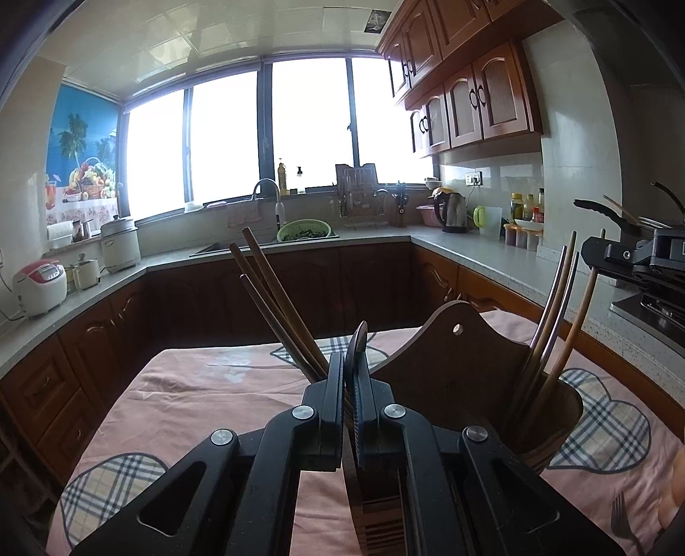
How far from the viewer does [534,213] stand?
0.93 metres

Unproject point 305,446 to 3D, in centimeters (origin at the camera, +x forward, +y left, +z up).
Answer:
(6.8, 1.2, -4.5)

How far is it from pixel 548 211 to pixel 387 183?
4.057 feet

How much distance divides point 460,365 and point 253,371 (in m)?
0.33

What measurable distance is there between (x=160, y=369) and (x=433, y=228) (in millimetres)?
1548

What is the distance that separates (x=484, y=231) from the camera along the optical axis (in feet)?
4.28

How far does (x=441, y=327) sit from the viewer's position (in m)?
0.15

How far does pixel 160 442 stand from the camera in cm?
23.9

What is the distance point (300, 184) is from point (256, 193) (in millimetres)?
311

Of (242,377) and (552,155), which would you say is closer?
(242,377)

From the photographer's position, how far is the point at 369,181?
5.457ft

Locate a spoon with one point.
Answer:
[358, 342]

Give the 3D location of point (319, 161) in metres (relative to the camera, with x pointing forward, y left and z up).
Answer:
(1.679, 0.180, 0.911)

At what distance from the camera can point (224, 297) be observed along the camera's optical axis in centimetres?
128.8

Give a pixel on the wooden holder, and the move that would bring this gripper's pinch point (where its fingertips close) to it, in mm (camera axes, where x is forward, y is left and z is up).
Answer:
(450, 364), offset (26, -67, -11)

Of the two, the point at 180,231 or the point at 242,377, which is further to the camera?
the point at 180,231

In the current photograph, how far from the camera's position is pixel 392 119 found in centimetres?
166.5

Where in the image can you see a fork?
(618, 515)

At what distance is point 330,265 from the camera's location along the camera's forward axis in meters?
1.31

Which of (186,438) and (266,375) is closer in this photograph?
(186,438)
